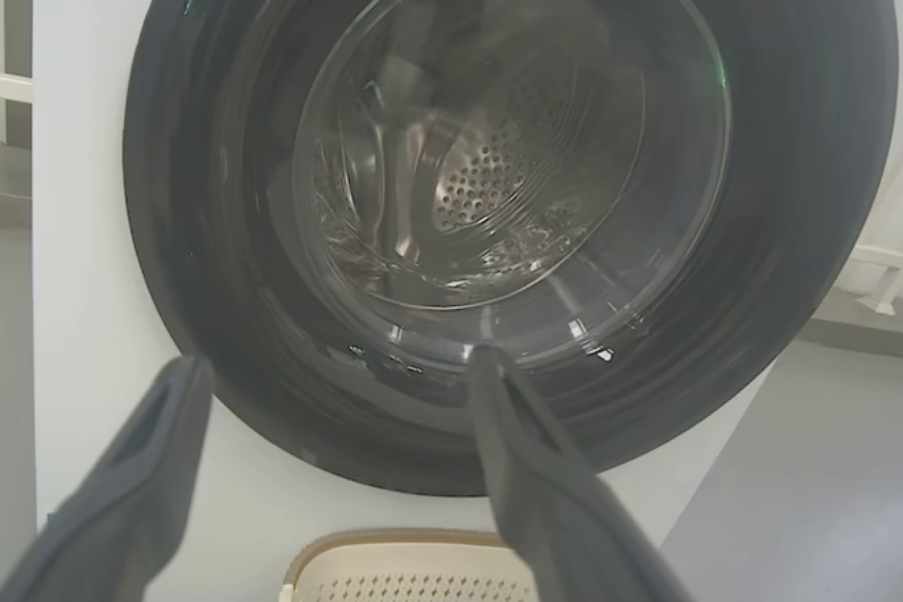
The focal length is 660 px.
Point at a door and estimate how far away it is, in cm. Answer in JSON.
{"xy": [201, 186], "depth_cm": 37.6}
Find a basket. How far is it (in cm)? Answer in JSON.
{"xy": [425, 590], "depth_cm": 58.5}
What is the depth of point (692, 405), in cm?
48.3
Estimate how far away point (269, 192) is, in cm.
40.7
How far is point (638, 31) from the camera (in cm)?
40.4
